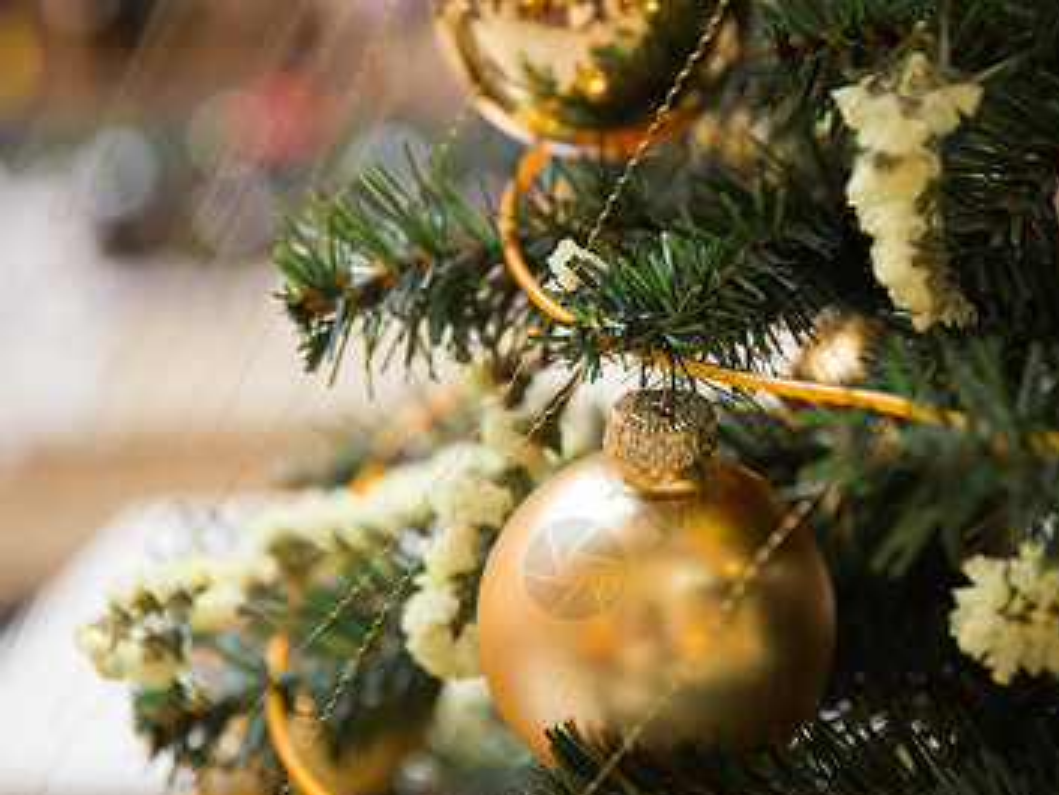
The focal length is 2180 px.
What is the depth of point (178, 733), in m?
0.445
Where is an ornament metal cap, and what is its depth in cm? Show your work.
Pixel: (658, 436)
Edges: (607, 457), (715, 418)
Size in the image = sqrt((715 - 607)^2 + (457 - 418)^2) = 115 px
Actual size ≈ 1.9 cm
Distance = focal length * actual size / size in the image = 2180 * 1.9 / 115 = 36.0 cm
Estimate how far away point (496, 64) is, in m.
0.389
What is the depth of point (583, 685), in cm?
36.3
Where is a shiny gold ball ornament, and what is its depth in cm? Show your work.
Pixel: (655, 595)
Edges: (478, 598), (832, 595)
Size in the image = sqrt((832 - 478)^2 + (598 - 595)^2) = 354 px
Actual size ≈ 5.9 cm
Distance = focal length * actual size / size in the image = 2180 * 5.9 / 354 = 36.3 cm
